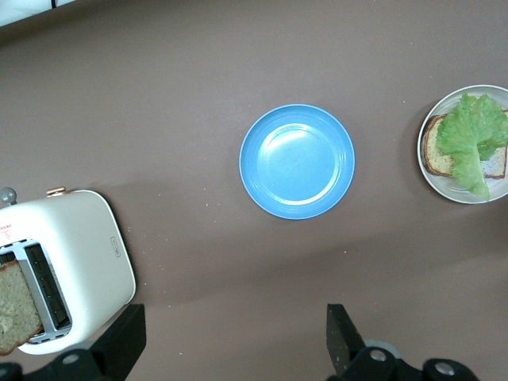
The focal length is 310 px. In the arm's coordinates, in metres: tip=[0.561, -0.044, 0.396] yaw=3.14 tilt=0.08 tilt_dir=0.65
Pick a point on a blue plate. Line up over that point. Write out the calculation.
Blue plate: at (297, 152)
Where the gripper would land: (265, 198)
Error right in the picture ≈ 0.057 m
Error up in the picture ≈ 0.079 m
Picture right, in the arm's axes = (cos(yaw), sin(yaw)) = (cos(3.14), sin(3.14)) = (-1.000, 0.002)
Picture up, in the arm's axes = (-sin(yaw), cos(yaw)) = (-0.002, -1.000)
Move = error right × picture right + error up × picture up = 0.057 × (-1.000, 0.002) + 0.079 × (-0.002, -1.000) = (-0.057, -0.079) m
Goal = tip + move = (0.561, -0.044) + (-0.057, -0.079) = (0.504, -0.123) m
Distance to move = √((-0.057)² + (-0.079)²) = 0.097 m
Lined up to begin with (within 0.02 m)? 0.097 ≥ 0.02, so no
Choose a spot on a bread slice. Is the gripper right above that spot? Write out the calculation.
Bread slice: at (20, 321)
Where the gripper would land: (265, 198)
Error right in the picture ≈ -0.329 m
Error up in the picture ≈ -0.138 m
Picture right, in the arm's axes = (cos(yaw), sin(yaw)) = (cos(3.14), sin(3.14)) = (-1.000, 0.002)
Picture up, in the arm's axes = (-sin(yaw), cos(yaw)) = (-0.002, -1.000)
Move = error right × picture right + error up × picture up = -0.329 × (-1.000, 0.002) + (-0.138) × (-0.002, -1.000) = (0.329, 0.137) m
Goal = tip + move = (0.561, -0.044) + (0.329, 0.137) = (0.890, 0.093) m
Distance to move = √(0.329² + 0.137²) = 0.356 m
Lined up (within 0.02 m)? 0.356 ≥ 0.02, so no
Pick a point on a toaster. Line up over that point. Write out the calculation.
Toaster: at (64, 240)
Where the gripper would land: (265, 198)
Error right in the picture ≈ -0.282 m
Error up in the picture ≈ -0.035 m
Picture right, in the arm's axes = (cos(yaw), sin(yaw)) = (cos(3.14), sin(3.14)) = (-1.000, 0.002)
Picture up, in the arm's axes = (-sin(yaw), cos(yaw)) = (-0.002, -1.000)
Move = error right × picture right + error up × picture up = -0.282 × (-1.000, 0.002) + (-0.035) × (-0.002, -1.000) = (0.282, 0.034) m
Goal = tip + move = (0.561, -0.044) + (0.282, 0.034) = (0.843, -0.010) m
Distance to move = √(0.282² + 0.034²) = 0.284 m
Lined up to begin with (within 0.02 m)? 0.284 ≥ 0.02, so no
